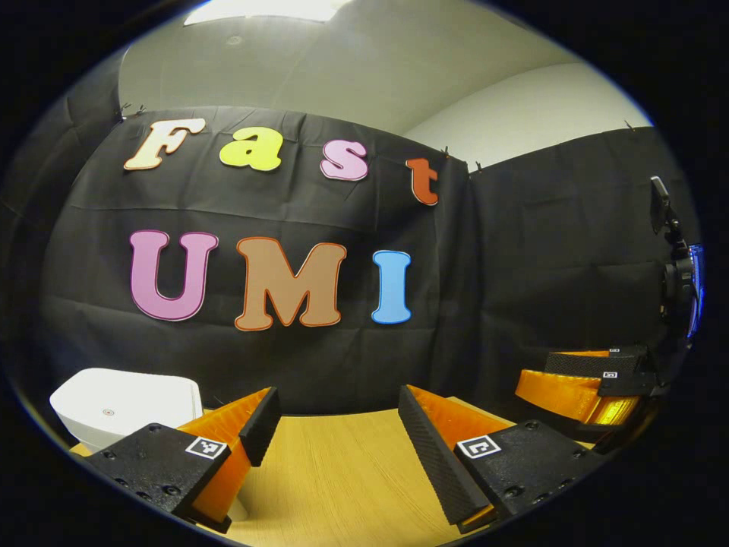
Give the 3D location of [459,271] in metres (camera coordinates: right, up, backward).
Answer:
(0.369, 0.009, -0.886)

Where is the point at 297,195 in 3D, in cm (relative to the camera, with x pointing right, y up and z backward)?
(-21.2, 28.6, -71.6)

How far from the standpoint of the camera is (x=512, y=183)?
0.823m

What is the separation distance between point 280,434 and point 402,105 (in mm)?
2315

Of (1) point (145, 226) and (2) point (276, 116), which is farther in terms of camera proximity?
(2) point (276, 116)

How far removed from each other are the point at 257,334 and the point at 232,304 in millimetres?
119

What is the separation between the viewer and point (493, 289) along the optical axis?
2.752 feet

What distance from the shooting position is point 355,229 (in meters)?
0.751

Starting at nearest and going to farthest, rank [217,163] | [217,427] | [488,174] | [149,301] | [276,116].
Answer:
[217,427] < [149,301] < [217,163] < [276,116] < [488,174]

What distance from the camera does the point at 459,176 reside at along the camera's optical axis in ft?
3.201

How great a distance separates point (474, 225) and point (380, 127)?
152.1cm

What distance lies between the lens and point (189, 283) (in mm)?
537

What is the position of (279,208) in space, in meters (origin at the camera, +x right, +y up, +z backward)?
(-0.258, 0.230, -0.685)

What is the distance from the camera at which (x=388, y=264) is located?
0.776 meters

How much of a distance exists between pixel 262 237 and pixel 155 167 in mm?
515

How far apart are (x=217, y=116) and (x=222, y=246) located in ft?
2.085

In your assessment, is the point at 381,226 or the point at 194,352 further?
the point at 381,226

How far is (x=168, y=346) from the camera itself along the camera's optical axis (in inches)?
19.20

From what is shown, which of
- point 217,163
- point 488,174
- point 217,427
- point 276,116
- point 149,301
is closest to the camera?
point 217,427

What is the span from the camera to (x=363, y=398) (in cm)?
71.4

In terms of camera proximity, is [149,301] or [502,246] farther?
[502,246]

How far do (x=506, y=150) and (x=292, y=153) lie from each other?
105.0 centimetres

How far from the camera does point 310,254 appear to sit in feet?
2.265
